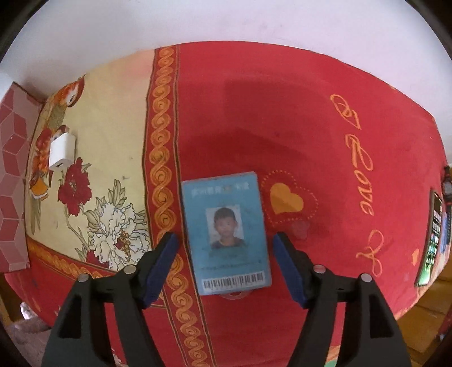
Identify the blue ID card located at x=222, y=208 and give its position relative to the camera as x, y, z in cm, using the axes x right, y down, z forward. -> -0.3, 1.4, 12.5
